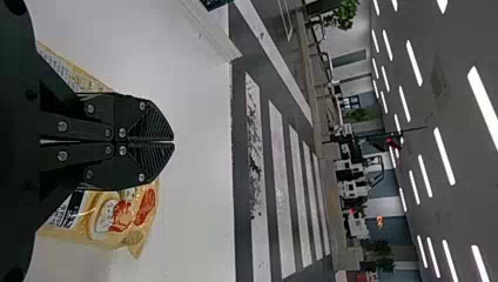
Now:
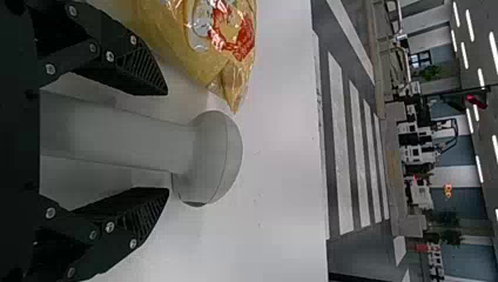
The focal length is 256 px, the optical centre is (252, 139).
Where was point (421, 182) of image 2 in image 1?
[356, 215]
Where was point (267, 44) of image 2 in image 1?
[183, 163]
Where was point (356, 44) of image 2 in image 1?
[294, 90]
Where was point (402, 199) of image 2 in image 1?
[341, 232]
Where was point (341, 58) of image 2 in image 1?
[280, 104]
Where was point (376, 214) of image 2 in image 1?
[317, 251]
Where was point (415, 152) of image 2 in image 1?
[350, 187]
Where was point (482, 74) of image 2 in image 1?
[397, 119]
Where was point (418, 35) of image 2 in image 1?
[348, 82]
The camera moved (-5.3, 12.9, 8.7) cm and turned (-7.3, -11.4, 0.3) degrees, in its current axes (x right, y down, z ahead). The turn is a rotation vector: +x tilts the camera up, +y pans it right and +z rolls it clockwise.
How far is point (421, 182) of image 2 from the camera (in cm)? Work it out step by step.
In image 1: (356, 215)
Lens distortion: small
Without the rotation = (356, 215) rotated by (7.3, 11.4, -0.3) degrees = (417, 186)
Parallax in x = 417 − 421 = -4 px, too small to triangulate
Depth ≈ 786.8 cm
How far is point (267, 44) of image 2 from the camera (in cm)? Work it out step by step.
In image 1: (183, 163)
Lens distortion: small
Without the rotation = (183, 163) rotated by (7.3, 11.4, -0.3) degrees = (236, 130)
Parallax in y = 130 − 44 = 86 px
Pixels from centre = 130 − 139 = -9 px
Depth = (focal length × move down − pixels from centre × move ahead) ÷ parallax = (256 × 12.9 − (-9) × 8.7) ÷ 86 = (3302.4 − (-78.3)) ÷ 86 = 3380.7 ÷ 86 = 39.3 cm
